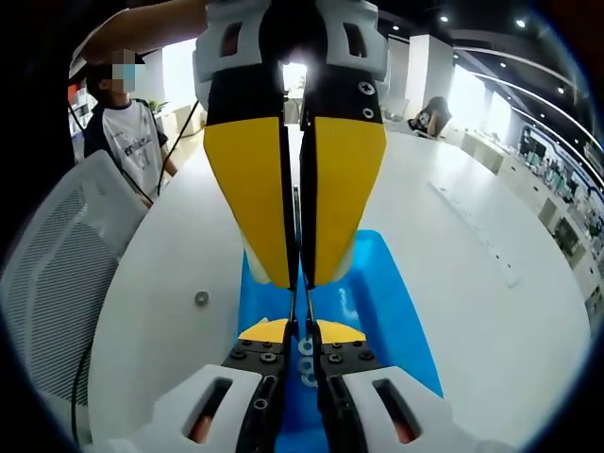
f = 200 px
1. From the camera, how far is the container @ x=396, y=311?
Approximately 0.135 meters.
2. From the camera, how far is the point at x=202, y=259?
Approximately 0.210 meters.
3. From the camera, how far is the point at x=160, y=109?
Approximately 2.403 meters.
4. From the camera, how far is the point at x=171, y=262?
Approximately 0.201 meters.
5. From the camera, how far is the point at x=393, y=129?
Approximately 1.748 meters.
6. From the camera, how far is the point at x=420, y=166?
Approximately 0.452 meters.
